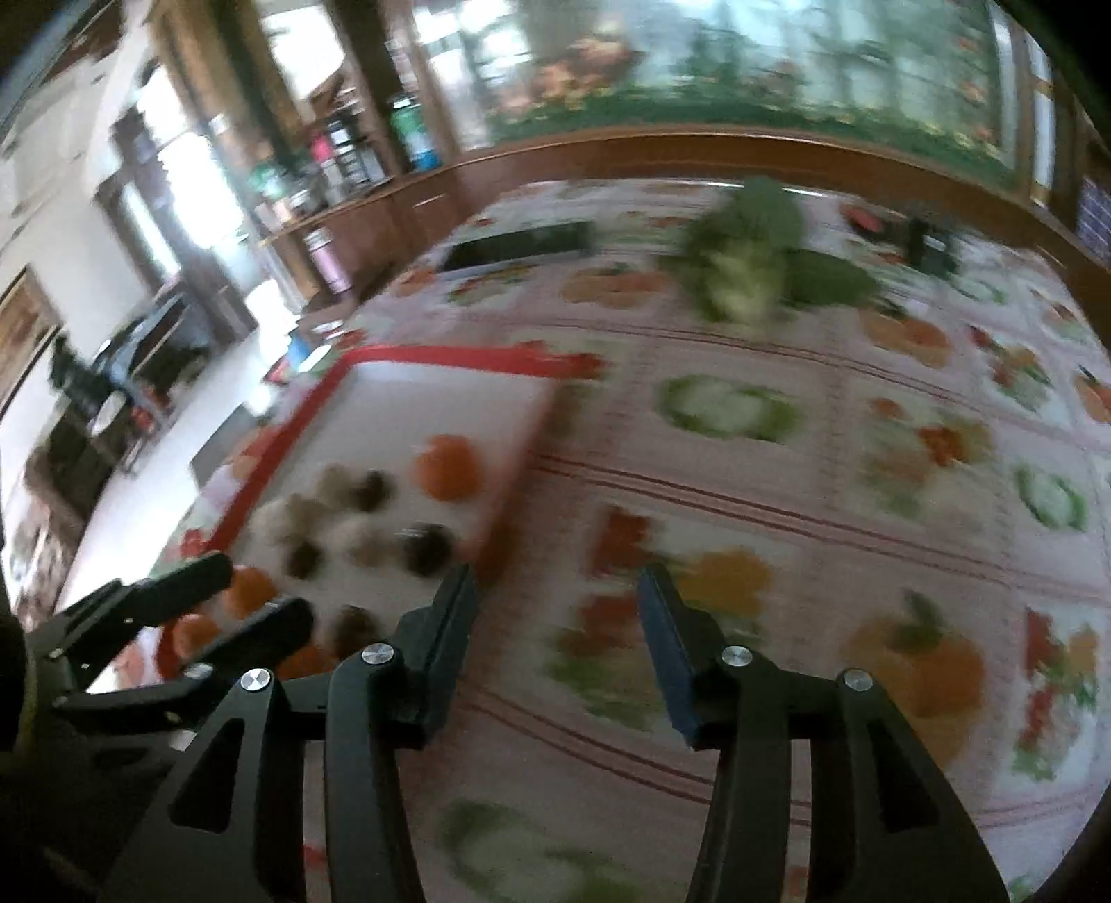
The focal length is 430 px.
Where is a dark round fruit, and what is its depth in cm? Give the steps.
Position in the image: (425, 544)
Edge pixels: (425, 524), (425, 576)
Span in pixels = 576 - 524 = 52 px
Real span: about 2.5 cm
Depth = focal length * real span / span in pixels = 430 * 2.5 / 52 = 20.7 cm
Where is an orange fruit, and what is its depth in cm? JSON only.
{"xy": [248, 590], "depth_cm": 19.1}
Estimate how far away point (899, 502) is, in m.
0.158
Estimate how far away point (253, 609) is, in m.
0.191
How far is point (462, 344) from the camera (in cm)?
32.1
